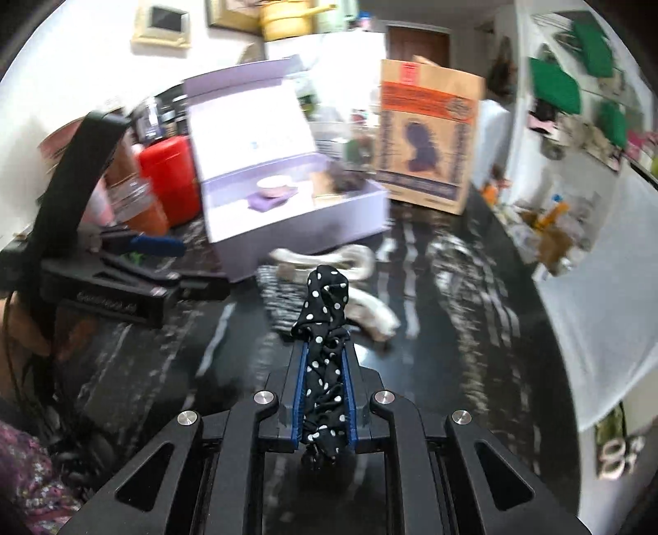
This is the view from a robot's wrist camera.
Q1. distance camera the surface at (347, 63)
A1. About 63.7 cm

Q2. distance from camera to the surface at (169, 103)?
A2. About 36.8 cm

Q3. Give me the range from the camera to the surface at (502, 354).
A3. About 18.9 cm

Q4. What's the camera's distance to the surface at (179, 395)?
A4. About 18.2 cm

